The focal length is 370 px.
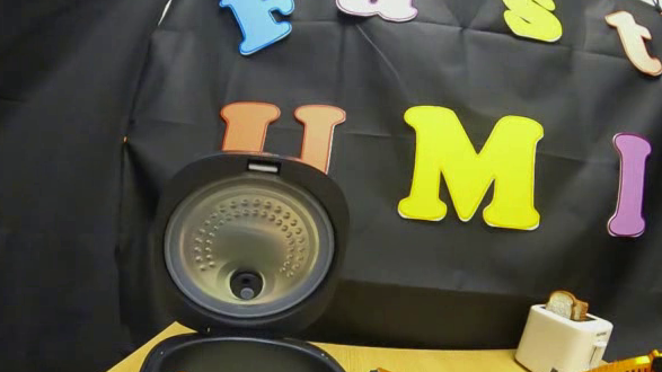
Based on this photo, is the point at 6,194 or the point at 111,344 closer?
the point at 6,194

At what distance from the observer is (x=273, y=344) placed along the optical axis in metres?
0.362

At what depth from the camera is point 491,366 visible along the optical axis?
61.6 centimetres

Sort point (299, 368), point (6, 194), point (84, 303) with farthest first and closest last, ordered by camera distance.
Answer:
point (84, 303)
point (6, 194)
point (299, 368)

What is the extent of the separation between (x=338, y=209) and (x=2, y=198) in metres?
0.754

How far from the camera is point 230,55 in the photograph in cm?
91.9

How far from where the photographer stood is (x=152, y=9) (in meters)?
0.909

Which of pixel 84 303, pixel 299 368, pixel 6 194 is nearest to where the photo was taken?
pixel 299 368

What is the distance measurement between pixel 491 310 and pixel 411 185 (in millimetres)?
369

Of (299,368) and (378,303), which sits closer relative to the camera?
(299,368)

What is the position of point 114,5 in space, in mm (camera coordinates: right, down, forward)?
(-593, -630, 784)

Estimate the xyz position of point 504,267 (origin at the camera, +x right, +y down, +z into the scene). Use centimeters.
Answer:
(38.6, 18.9, 70.6)

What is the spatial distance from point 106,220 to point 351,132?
67.1 centimetres

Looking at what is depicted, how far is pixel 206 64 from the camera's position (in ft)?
3.011

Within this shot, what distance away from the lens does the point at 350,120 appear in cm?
82.2

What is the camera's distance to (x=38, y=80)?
2.041 feet

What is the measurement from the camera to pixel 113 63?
0.811 metres

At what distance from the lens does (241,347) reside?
0.359m

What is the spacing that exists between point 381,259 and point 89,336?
792 mm

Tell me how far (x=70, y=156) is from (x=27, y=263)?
12.52 inches

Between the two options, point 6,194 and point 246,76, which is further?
point 246,76

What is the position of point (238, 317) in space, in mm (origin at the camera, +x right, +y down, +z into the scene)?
(-105, 172, 380)

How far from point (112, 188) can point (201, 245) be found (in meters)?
0.630
